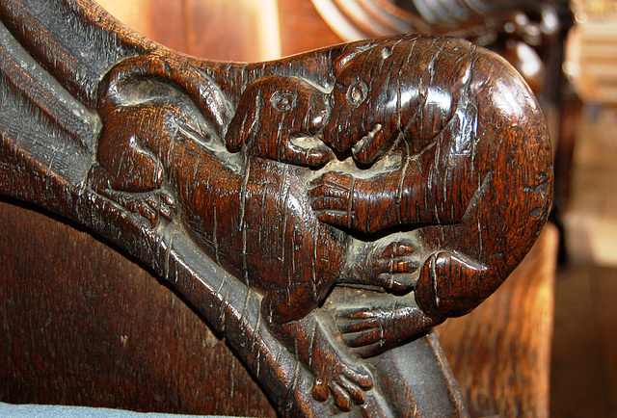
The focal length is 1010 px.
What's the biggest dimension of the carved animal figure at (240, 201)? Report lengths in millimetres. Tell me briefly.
At its longest, the carved animal figure at (240, 201) measures roughly 160 millimetres.

